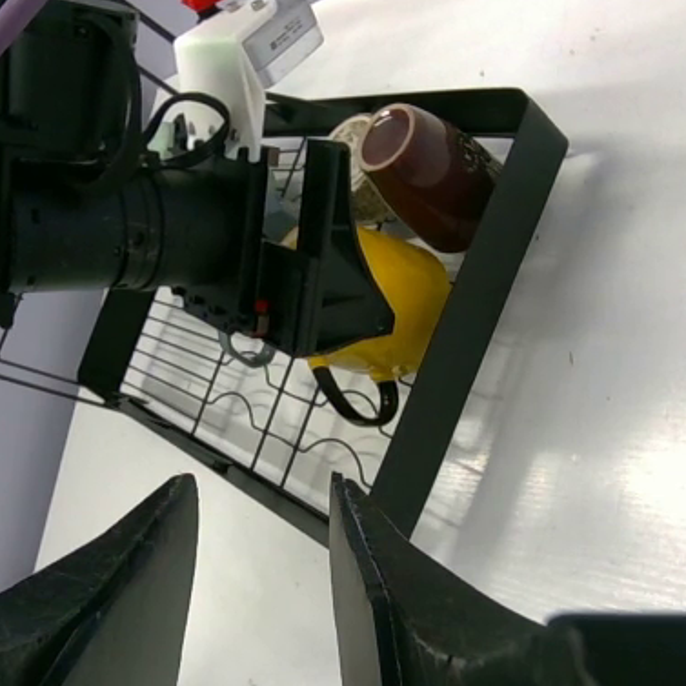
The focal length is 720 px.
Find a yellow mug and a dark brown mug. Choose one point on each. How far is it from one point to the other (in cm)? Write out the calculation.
Yellow mug: at (410, 277), depth ≈ 42.2 cm
Dark brown mug: at (435, 173), depth ≈ 40.7 cm
Difference across the image ≈ 5.8 cm
Depth difference = 42.2 - 40.7 = 1.5 cm
Total distance = √(difference across the image² + depth difference²) = √(5.8² + 1.5²) = 6.0 cm
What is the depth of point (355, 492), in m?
0.132
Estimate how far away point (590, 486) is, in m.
0.387
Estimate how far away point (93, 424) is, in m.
0.797
